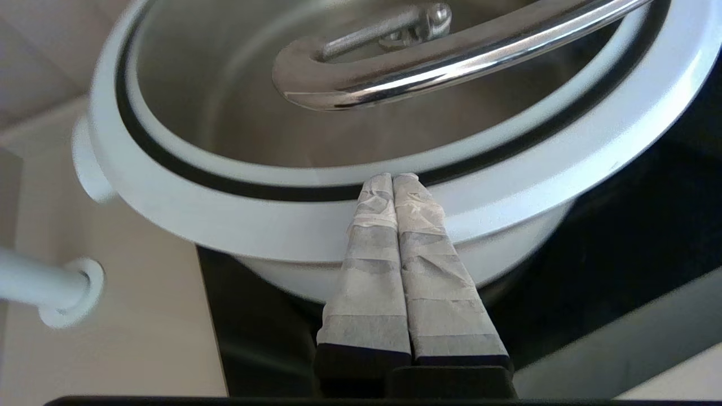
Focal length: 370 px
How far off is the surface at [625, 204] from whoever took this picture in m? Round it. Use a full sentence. The range from the camera to the surface at [625, 204] is 0.27 m.
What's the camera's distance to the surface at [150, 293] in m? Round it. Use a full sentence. The estimated depth of the surface at [150, 293] from the camera is 0.30 m.
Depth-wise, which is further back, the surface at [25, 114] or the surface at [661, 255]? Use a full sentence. Checking the surface at [25, 114] against the surface at [661, 255], the farther from the camera turns out to be the surface at [25, 114].
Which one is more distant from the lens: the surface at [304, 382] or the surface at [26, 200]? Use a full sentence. For the surface at [304, 382] versus the surface at [26, 200], the deeper object is the surface at [26, 200].
